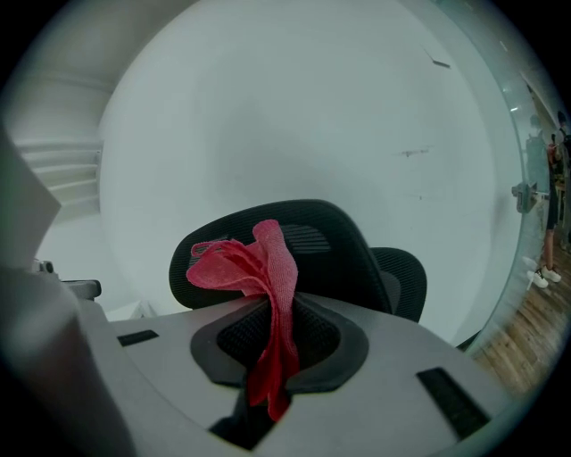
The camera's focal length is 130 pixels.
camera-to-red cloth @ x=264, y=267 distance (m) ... 0.083
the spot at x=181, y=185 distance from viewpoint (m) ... 0.345
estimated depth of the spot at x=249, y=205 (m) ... 0.310
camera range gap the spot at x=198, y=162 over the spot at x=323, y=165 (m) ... 0.058
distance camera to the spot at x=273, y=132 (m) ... 0.260
